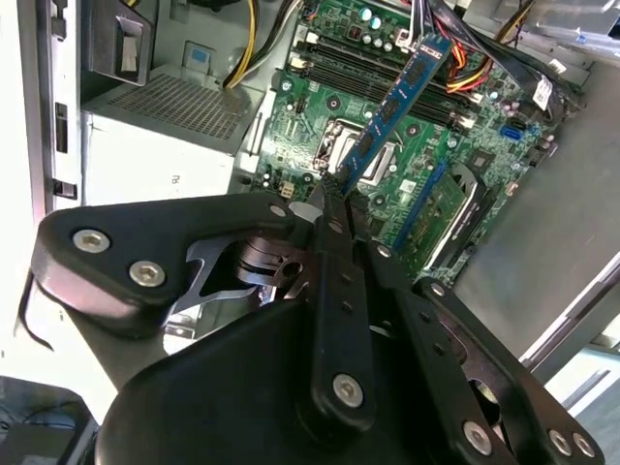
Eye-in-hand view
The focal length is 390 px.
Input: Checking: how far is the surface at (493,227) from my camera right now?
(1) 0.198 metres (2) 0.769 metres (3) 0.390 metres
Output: 3
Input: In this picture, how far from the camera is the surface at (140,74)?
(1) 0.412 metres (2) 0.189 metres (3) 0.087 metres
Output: 2
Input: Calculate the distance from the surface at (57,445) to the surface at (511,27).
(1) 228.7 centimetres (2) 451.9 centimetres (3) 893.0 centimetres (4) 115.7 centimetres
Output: 1
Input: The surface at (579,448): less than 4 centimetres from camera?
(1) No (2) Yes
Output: 1
